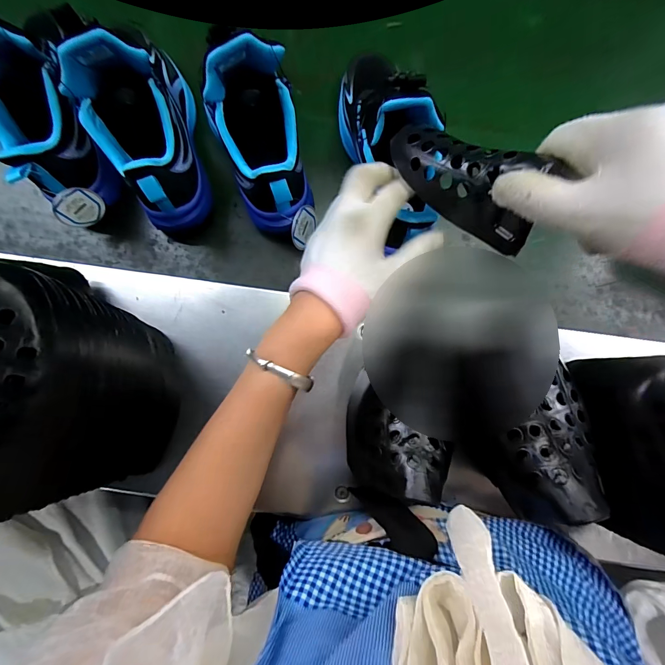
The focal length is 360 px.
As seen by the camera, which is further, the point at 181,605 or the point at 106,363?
the point at 106,363

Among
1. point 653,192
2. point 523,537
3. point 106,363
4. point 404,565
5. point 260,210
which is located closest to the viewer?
point 653,192

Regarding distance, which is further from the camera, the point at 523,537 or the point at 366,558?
the point at 523,537

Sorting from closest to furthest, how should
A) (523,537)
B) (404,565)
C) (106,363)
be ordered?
(404,565) → (106,363) → (523,537)

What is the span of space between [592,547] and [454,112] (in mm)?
521

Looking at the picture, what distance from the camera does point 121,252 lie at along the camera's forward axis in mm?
432

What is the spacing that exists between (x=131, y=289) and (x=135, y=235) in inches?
2.80

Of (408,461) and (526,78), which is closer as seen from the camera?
(408,461)

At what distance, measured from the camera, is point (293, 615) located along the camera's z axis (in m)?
0.204

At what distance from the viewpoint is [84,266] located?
418 mm

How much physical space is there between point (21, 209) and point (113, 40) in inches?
9.79

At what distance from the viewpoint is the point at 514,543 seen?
0.313m

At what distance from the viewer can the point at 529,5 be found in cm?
47.8

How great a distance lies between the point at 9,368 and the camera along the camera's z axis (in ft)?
0.683

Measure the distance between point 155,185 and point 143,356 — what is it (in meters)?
0.158

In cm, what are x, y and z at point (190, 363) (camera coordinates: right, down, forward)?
(-15.8, 3.4, 40.4)

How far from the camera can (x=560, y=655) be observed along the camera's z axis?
16.3cm

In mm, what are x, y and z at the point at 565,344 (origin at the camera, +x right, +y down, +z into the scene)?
(321, 16, 501)

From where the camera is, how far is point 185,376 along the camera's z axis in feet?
1.324

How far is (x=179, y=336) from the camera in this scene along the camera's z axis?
403 millimetres

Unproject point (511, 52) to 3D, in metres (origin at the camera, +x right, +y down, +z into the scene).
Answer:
(0.232, -0.364, 0.471)

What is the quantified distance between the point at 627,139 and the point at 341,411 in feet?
1.022

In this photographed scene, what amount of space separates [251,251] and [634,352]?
48.4 cm
